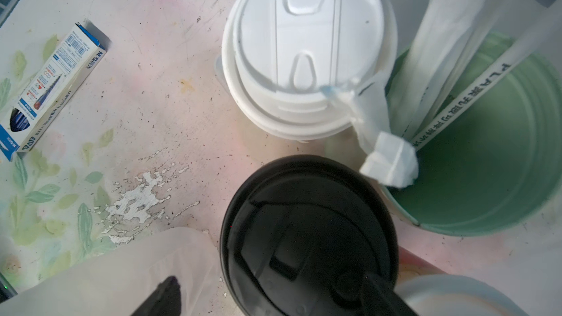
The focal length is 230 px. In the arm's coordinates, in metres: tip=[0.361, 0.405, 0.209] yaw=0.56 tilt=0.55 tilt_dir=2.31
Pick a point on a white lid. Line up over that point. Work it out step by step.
White lid: at (307, 17)
Going straight down, the gripper lands at: (268, 275)
Gap right in the picture ≈ 0.019 m
Gap up in the picture ≈ 0.111 m
Picture right, in the arm's axes = (cos(yaw), sin(yaw)) = (cos(0.56), sin(0.56)) = (0.847, 0.531)
Picture up, in the arm's axes = (-sin(yaw), cos(yaw)) = (-0.531, 0.847)
Move = gap right · picture right + gap up · picture up = 0.019 · (0.847, 0.531) + 0.111 · (-0.531, 0.847) = (-0.043, 0.104) m
Target = tip + move = (0.361, 0.405) + (-0.043, 0.104) = (0.318, 0.509) m
Distance to move = √((-0.043)² + 0.104²) = 0.113 m
Already lined up (within 0.02 m)? 0.113 ≥ 0.02, so no
